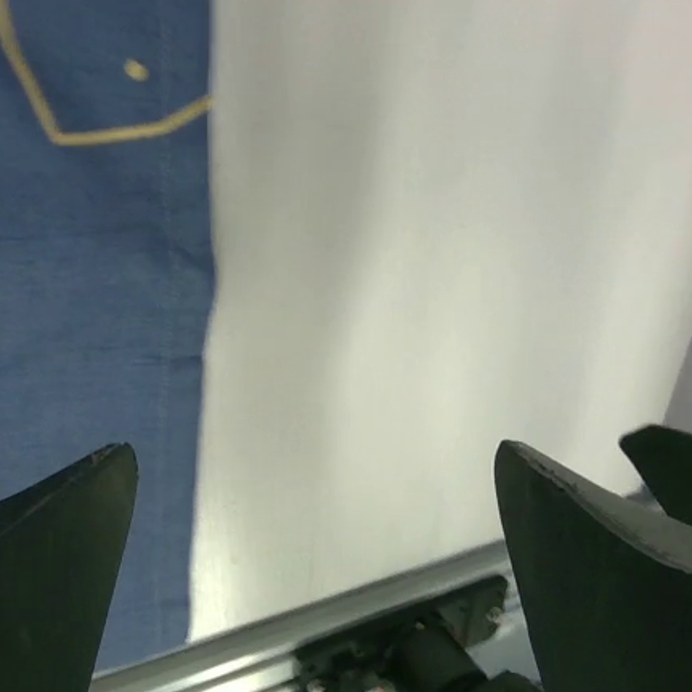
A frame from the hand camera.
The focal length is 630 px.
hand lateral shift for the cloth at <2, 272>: left by 0.13 metres
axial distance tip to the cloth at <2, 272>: 0.11 metres
